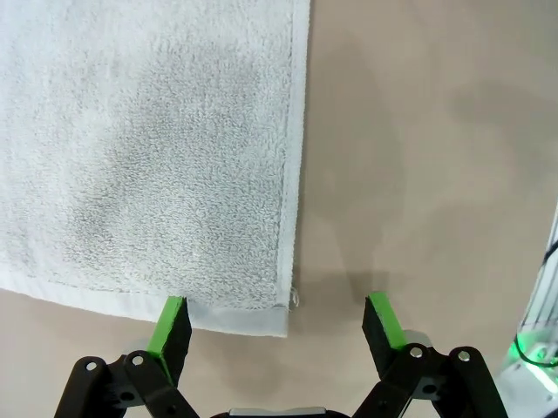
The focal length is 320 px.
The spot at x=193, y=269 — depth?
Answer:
Somewhere near 15 centimetres.
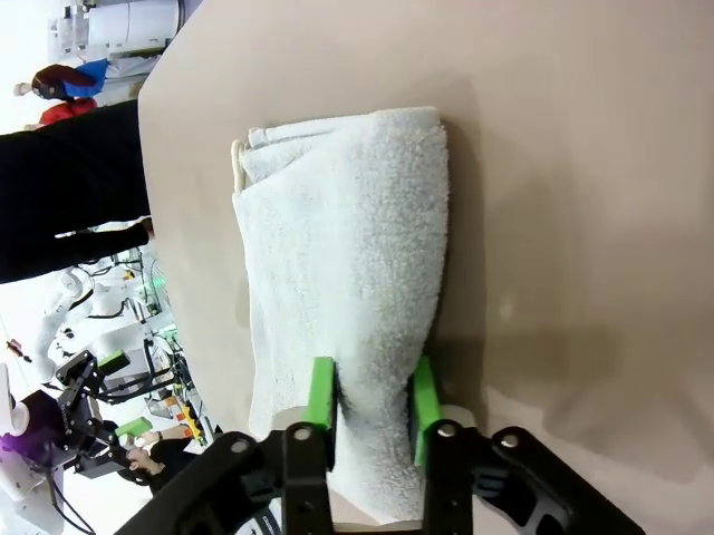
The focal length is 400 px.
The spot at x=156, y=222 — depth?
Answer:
Somewhere near 62 centimetres.
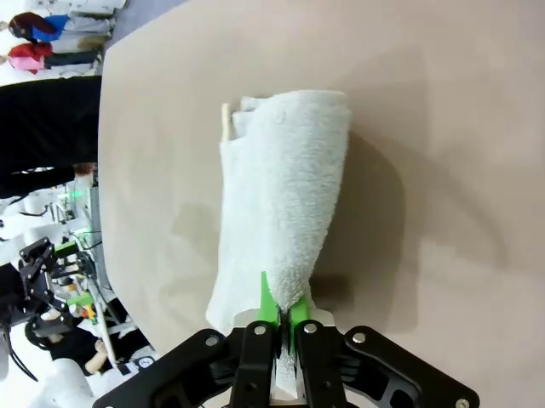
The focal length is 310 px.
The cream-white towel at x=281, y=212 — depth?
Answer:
Somewhere near 13 centimetres.
